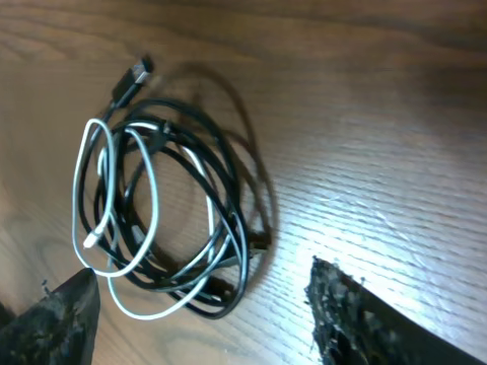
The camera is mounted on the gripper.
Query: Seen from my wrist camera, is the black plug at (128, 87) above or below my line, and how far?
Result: 1.4 inches up
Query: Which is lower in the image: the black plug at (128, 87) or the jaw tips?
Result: The jaw tips
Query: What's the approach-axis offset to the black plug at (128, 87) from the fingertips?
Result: 6.6 inches
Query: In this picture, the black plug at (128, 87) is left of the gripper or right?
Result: Left
